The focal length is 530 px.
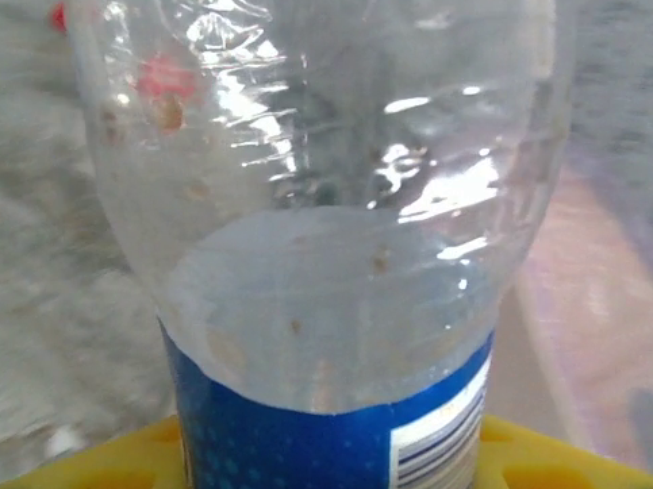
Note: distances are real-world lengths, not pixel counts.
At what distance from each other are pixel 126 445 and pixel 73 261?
0.359 meters

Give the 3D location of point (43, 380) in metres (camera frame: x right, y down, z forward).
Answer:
(-0.187, 0.090, 0.345)

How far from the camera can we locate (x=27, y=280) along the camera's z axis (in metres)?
0.366

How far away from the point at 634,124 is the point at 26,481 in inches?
32.21

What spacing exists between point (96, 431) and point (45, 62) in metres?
0.315

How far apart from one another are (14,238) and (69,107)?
0.139 meters

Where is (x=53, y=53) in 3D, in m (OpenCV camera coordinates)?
(-0.244, -0.171, 0.466)

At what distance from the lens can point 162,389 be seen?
40.3cm

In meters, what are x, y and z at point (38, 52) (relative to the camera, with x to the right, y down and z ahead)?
(-0.251, -0.168, 0.455)

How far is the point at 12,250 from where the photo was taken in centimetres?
36.6

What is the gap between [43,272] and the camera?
1.234ft

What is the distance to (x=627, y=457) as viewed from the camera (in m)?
0.340

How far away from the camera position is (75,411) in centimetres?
35.1

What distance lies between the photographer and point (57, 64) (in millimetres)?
463

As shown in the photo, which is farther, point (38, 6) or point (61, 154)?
point (38, 6)

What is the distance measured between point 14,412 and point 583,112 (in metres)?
0.773

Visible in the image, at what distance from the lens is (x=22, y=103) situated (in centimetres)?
42.2

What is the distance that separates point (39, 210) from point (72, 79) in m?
0.145

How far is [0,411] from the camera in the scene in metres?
0.320
